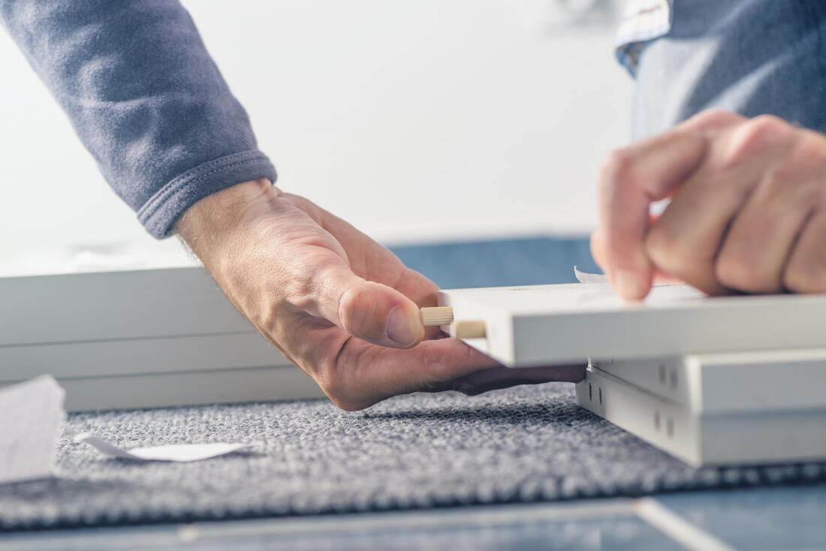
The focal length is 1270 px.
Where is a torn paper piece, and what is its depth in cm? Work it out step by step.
Location: (162, 450)
Edges: (74, 441), (248, 447)
Size in pixels = sqrt((248 - 74)^2 + (447 - 441)^2) = 174 px
Physical size ≈ 9.0 cm
Depth = focal length * physical size / size in pixels = 1270 * 9.0 / 174 = 65.7 cm
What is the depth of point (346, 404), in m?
0.83
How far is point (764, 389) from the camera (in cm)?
55.7
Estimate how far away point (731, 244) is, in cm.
60.7
